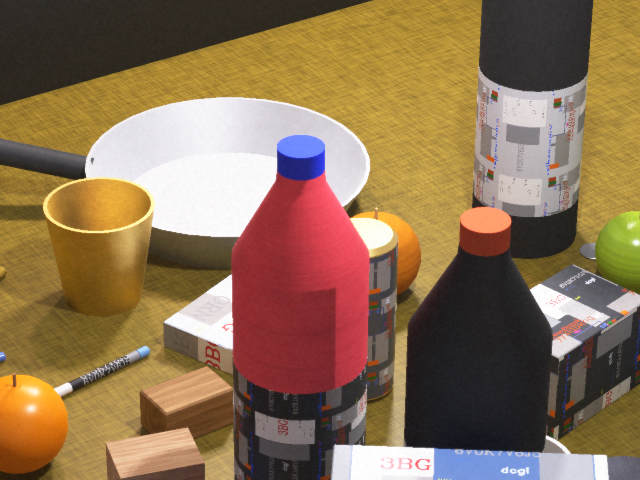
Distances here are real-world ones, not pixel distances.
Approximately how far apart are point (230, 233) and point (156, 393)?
0.917 feet

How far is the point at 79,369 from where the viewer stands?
179.8 centimetres

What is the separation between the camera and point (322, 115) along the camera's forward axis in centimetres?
205.8

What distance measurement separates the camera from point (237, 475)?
1569mm

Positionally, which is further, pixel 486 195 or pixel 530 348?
pixel 486 195

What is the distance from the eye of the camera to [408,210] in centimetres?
200.8

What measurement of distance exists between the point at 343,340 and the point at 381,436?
0.820 ft

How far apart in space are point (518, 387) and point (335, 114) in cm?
79.2

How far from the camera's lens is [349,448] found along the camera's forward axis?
138.3 cm

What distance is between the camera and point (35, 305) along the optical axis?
1875 mm

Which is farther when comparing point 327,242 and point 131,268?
point 131,268

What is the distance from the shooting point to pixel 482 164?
75.68 inches

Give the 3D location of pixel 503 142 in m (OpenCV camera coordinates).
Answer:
(0.148, -0.078, 1.893)

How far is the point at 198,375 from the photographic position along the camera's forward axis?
1735 millimetres

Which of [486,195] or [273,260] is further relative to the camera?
[486,195]

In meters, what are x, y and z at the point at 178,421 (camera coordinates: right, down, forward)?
(-0.102, 0.131, 1.703)

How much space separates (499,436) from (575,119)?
53.5cm
